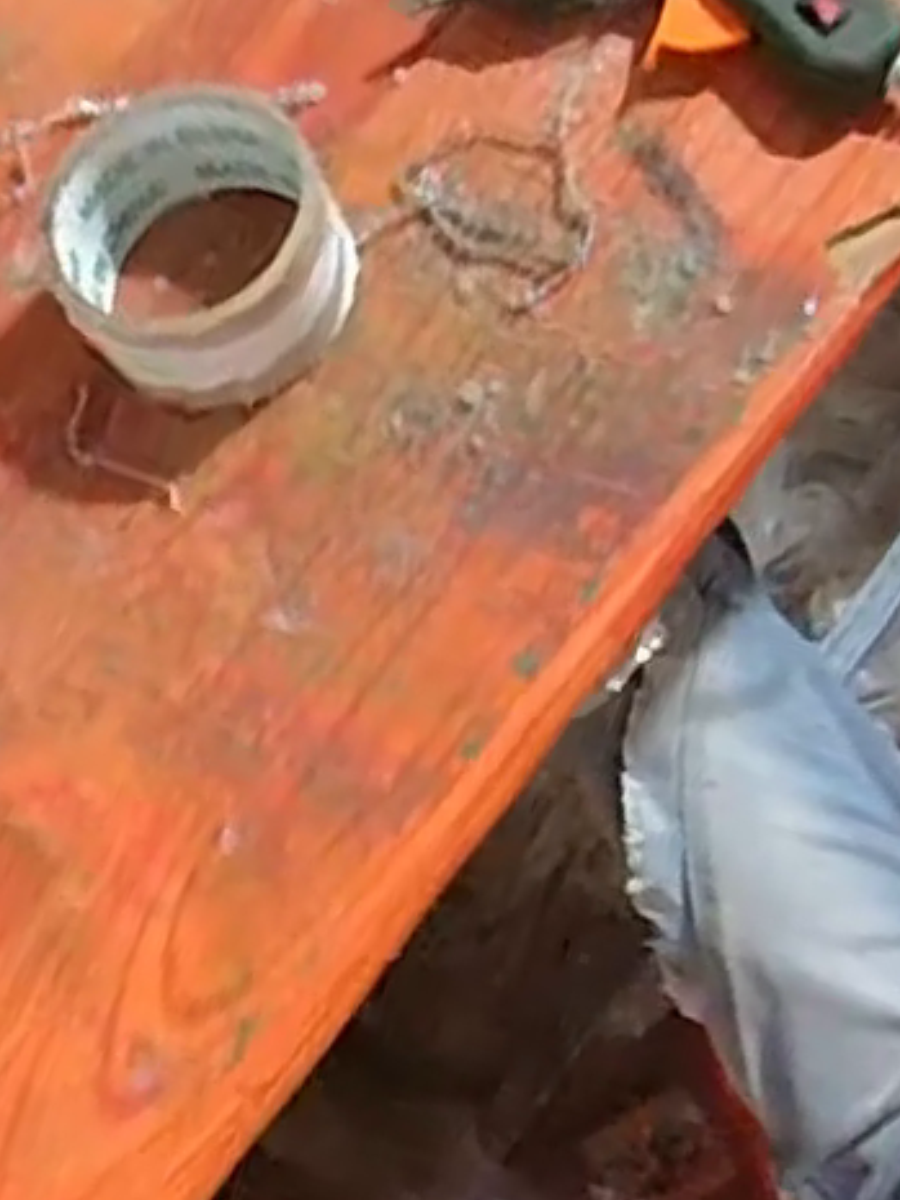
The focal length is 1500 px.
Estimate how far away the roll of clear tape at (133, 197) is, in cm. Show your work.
Endpoints: (202, 86), (202, 410)
Real size ≈ 9.9 cm
Size in the image = 410 − 86 = 324 px
Depth = focal length × real size ÷ size in the image = 1500 × 9.9 ÷ 324 = 45.8 cm
